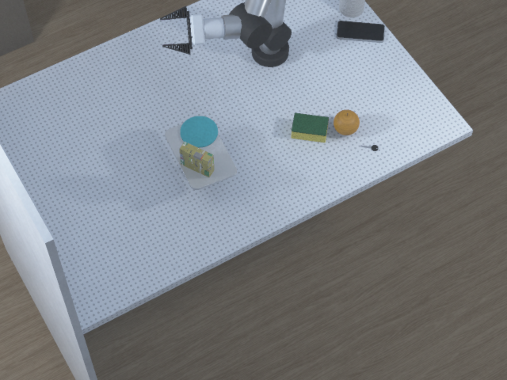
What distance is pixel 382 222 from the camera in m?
4.014

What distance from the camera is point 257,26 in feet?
9.554

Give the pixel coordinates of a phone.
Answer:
(360, 32)

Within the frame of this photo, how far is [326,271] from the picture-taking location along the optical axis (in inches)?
153.92

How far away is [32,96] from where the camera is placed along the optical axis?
326.1cm

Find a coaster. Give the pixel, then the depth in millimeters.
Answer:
(199, 131), 3079 millimeters

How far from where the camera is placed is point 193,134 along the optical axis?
3.073 metres

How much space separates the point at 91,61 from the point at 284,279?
1.066 metres

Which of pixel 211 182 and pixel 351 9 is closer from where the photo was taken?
pixel 211 182

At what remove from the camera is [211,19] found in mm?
2931

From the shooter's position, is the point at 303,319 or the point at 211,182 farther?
the point at 303,319

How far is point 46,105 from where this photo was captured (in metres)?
3.243

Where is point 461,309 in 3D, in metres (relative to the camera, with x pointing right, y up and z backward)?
(0.705, -0.407, -3.831)

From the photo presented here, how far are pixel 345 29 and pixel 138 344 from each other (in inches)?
49.47

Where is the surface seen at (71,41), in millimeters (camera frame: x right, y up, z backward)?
(-716, 585, -4452)

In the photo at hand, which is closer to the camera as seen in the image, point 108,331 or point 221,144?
point 221,144

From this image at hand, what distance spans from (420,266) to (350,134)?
3.033 feet

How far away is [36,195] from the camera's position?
3.082 metres

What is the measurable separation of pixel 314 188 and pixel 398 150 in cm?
27.0
